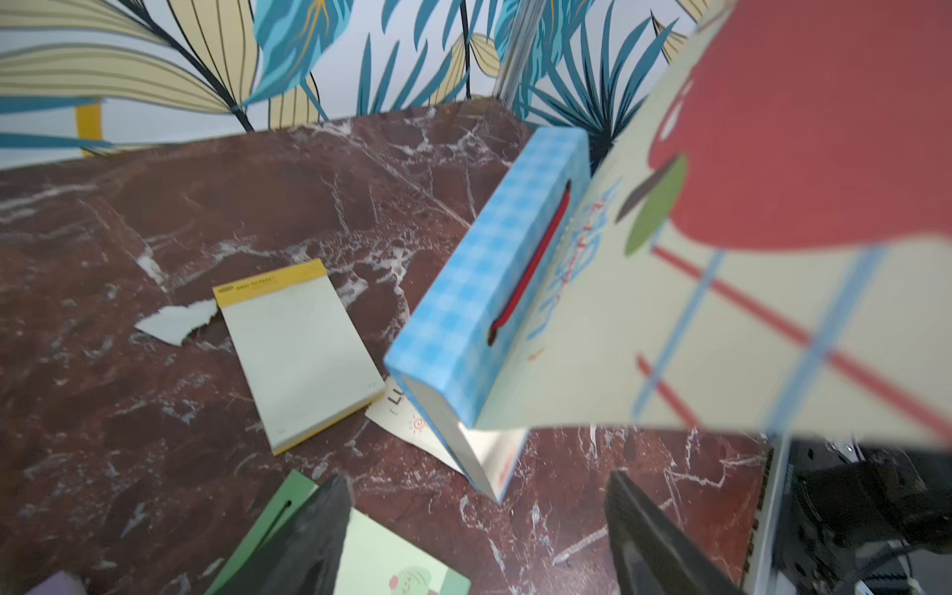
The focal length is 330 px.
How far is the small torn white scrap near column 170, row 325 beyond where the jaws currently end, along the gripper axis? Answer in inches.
6.9 in ahead.

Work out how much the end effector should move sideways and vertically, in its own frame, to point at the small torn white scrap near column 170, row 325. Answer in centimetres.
Move the gripper 25.5 cm left and 5.8 cm down.

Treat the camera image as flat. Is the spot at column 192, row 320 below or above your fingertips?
In the camera image, the spot at column 192, row 320 is above the fingertips.

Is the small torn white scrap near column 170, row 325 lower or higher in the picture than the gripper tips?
The small torn white scrap near column 170, row 325 is higher in the picture.

